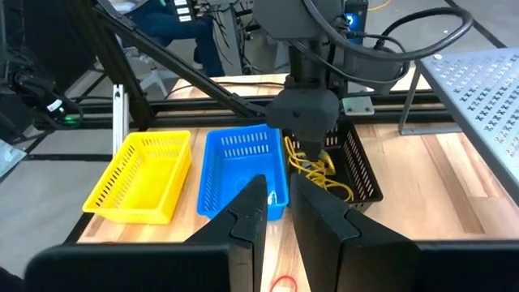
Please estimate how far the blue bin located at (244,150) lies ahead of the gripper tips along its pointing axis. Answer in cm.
31.8 cm

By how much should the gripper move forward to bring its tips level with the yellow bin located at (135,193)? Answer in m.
0.273 m

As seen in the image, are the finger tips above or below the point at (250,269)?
above

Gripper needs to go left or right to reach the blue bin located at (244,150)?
left

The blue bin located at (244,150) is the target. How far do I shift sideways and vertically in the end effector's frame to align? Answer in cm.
left 3.4 cm and down 11.2 cm

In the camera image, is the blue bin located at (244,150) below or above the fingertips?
above

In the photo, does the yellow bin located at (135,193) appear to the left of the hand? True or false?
true

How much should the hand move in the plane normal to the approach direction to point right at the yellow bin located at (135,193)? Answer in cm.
left 20.9 cm and down 16.9 cm

